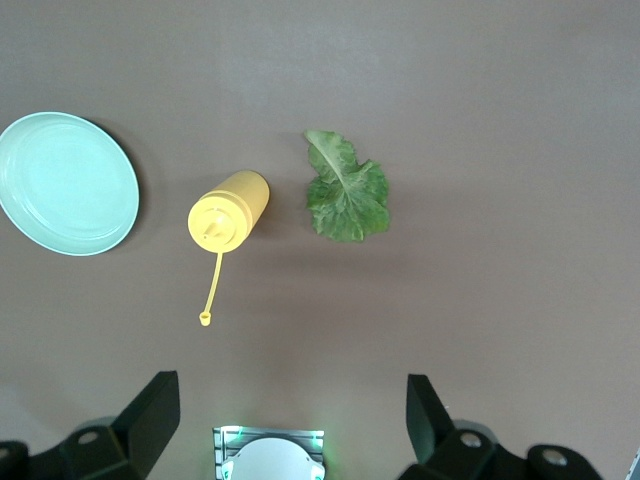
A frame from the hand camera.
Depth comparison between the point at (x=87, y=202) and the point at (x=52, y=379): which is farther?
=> The point at (x=52, y=379)
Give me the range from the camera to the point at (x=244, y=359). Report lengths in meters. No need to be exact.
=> Around 0.65 meters
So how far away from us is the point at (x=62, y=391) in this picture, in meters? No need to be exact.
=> Around 0.67 meters
